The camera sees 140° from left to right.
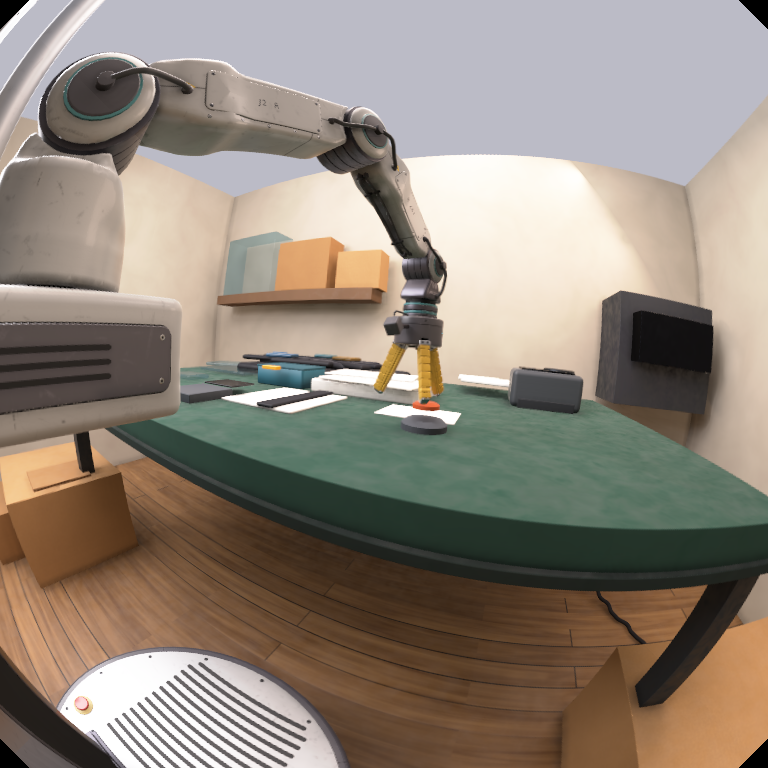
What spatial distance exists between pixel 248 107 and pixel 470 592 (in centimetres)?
141.9

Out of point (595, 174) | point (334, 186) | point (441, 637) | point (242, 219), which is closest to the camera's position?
point (441, 637)

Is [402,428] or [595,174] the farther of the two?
[595,174]

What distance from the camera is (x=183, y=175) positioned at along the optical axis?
1.722 metres

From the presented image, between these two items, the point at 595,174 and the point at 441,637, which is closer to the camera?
the point at 441,637

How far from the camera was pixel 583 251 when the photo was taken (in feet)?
4.712

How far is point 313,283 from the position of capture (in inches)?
71.55

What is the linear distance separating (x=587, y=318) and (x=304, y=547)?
1.856 metres

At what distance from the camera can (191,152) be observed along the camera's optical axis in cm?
21.7

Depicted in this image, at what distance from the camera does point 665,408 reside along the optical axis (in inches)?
43.43

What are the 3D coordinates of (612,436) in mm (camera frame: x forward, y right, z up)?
(590, 529, -122)

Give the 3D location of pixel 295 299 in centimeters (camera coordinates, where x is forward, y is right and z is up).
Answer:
(187.1, -55.4, 52.9)

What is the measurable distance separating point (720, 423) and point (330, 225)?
8.817 feet

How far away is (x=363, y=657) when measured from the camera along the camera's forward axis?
68.7 cm

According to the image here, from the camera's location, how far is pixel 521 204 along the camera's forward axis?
153.0cm

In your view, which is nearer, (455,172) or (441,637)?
(441,637)

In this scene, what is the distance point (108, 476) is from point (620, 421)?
5.931ft

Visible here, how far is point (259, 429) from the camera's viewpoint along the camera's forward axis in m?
0.497

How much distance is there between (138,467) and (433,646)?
2079mm

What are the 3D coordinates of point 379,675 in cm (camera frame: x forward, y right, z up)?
(62.0, -1.3, -82.4)

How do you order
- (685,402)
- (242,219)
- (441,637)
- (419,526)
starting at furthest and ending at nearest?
(242,219), (685,402), (441,637), (419,526)

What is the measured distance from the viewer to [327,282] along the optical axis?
70.85 inches

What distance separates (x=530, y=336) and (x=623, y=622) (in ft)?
4.817
